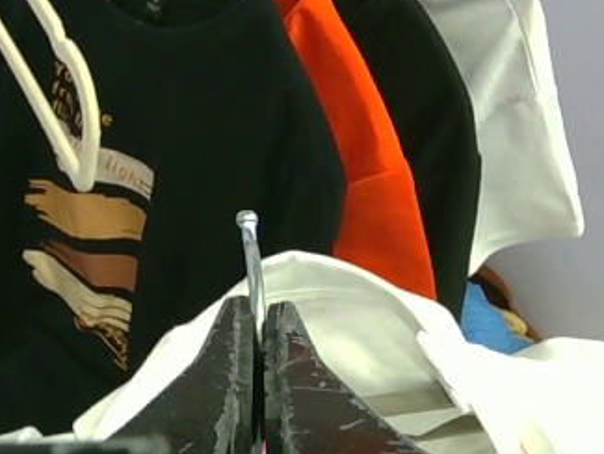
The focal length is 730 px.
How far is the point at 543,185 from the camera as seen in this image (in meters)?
0.62

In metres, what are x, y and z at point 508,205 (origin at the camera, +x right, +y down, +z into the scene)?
(0.179, -0.019, 0.643)

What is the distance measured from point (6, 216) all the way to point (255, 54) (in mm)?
380

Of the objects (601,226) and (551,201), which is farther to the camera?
(601,226)

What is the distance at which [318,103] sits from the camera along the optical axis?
0.47 metres

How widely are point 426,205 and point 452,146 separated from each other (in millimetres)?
55

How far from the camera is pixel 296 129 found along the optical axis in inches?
18.63

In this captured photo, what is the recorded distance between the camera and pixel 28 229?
723 mm

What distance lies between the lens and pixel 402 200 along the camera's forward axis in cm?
53.5

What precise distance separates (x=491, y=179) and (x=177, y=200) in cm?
27.1

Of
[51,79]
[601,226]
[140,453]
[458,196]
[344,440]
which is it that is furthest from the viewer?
[601,226]

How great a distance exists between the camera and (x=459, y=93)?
0.55 meters

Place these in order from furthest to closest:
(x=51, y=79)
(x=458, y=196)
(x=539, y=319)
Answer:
(x=539, y=319) > (x=51, y=79) > (x=458, y=196)

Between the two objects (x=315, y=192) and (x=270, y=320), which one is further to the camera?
(x=315, y=192)

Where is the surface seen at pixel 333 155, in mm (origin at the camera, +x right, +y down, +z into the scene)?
(20, -47, 478)

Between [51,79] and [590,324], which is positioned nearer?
[51,79]

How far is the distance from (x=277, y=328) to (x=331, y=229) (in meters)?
0.36

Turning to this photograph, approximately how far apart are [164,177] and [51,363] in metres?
0.29

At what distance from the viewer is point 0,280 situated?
758mm

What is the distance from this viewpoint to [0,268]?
2.468 feet

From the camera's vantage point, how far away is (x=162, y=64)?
1.709 feet

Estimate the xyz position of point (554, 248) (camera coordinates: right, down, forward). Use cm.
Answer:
(31.9, 2.7, 93.7)

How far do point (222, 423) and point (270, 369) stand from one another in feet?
0.08
